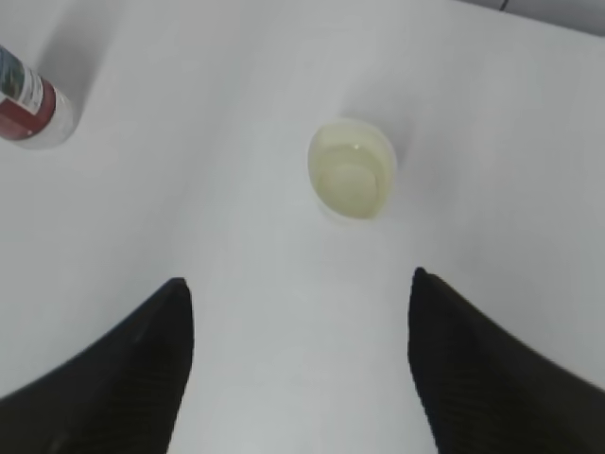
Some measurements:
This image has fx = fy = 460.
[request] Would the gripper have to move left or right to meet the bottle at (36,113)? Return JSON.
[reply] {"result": "left"}
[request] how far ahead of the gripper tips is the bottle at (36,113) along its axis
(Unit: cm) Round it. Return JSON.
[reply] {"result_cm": 30}
